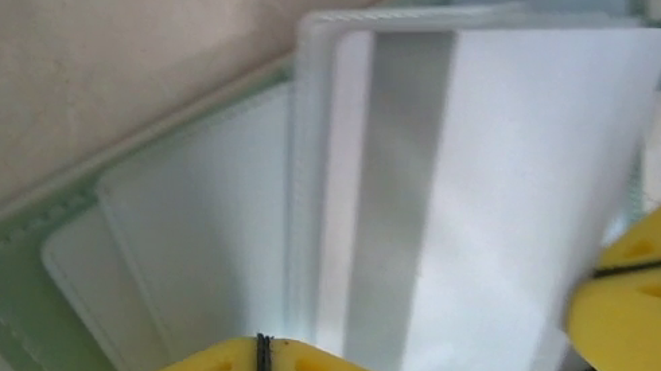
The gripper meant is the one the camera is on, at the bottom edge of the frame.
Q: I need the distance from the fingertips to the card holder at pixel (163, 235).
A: approx. 0.030 metres
